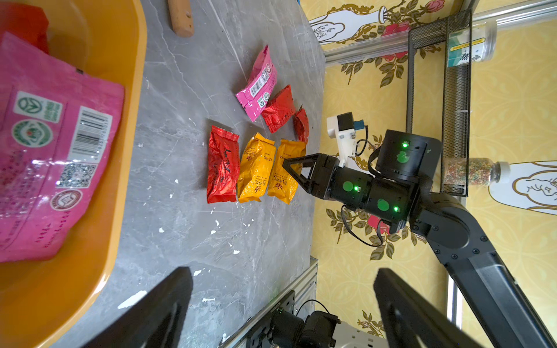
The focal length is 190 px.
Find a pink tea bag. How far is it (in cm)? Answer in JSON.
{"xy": [61, 108], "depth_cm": 12.1}
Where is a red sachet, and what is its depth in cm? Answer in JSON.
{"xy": [223, 140], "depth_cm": 27.9}
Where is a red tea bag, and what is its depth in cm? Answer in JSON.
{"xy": [300, 121], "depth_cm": 49.4}
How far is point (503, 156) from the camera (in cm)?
52.2
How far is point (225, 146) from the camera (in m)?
0.277
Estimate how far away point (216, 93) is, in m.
0.294
